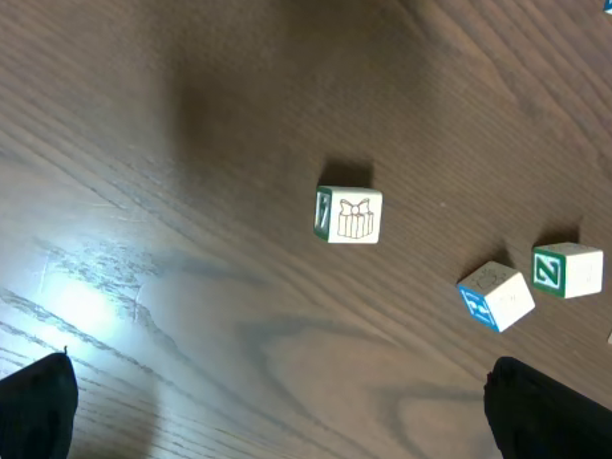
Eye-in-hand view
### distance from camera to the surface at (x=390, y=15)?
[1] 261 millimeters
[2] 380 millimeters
1

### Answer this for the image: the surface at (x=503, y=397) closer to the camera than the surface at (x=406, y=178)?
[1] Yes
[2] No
1

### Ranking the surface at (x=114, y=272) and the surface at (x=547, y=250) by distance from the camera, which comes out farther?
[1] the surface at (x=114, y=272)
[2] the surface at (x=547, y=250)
2

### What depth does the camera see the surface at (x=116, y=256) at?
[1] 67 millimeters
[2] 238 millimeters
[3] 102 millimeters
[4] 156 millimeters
2

